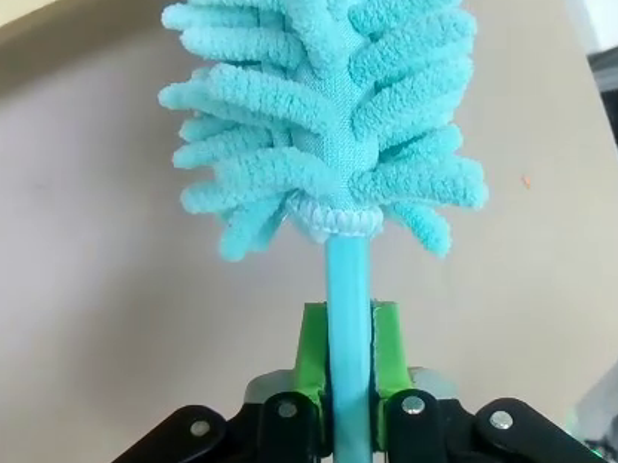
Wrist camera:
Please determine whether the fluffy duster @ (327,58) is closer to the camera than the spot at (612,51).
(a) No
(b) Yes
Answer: (b) Yes
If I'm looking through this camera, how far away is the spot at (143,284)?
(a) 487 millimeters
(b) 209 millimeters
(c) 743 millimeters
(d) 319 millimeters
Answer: (d) 319 millimeters
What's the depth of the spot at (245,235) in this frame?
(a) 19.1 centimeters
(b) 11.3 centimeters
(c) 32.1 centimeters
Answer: (b) 11.3 centimeters
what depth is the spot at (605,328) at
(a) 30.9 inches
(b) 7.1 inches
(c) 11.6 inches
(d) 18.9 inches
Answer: (d) 18.9 inches
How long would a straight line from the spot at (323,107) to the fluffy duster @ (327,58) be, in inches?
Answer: 0.4 inches
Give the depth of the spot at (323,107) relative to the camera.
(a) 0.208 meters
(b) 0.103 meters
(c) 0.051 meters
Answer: (b) 0.103 meters
